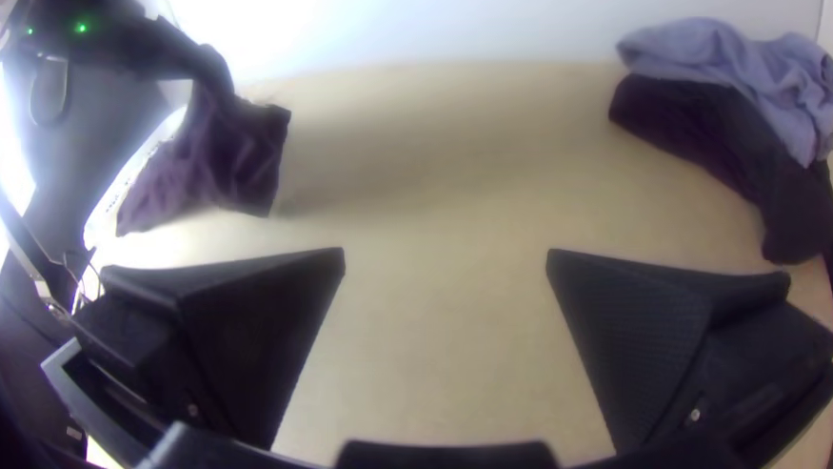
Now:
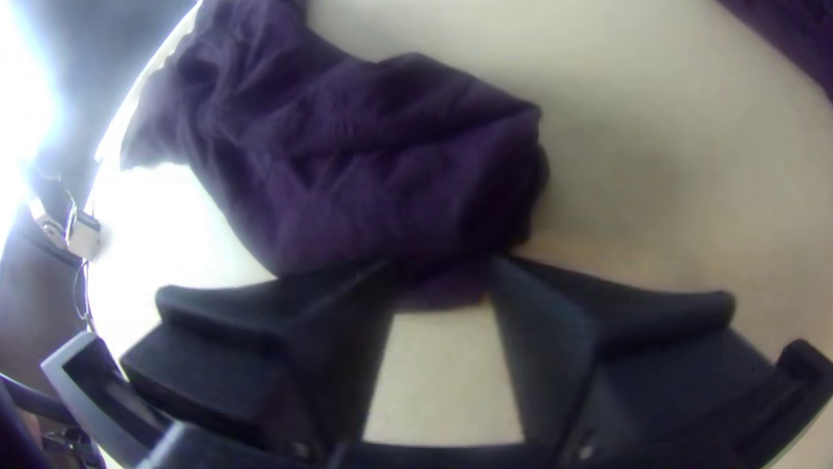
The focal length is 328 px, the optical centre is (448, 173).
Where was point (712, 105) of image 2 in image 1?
[609, 212]
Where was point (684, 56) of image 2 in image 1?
[590, 182]
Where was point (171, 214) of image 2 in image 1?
hidden
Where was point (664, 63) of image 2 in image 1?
[575, 191]
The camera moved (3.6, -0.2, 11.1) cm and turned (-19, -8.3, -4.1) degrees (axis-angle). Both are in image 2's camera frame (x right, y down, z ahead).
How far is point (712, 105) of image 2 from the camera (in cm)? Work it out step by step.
Match in image 1: (609, 212)
Lens distortion: too large to triangulate
Depth ≈ 13.8 cm
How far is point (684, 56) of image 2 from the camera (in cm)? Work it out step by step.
Match in image 1: (590, 182)
Lens distortion: too large to triangulate
Depth ≈ 15.7 cm
